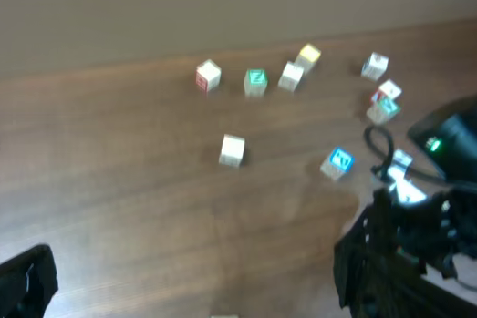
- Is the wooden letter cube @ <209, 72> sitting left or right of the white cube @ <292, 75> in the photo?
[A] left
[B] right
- [A]
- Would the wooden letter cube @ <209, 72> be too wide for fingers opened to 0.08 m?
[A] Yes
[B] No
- [B]
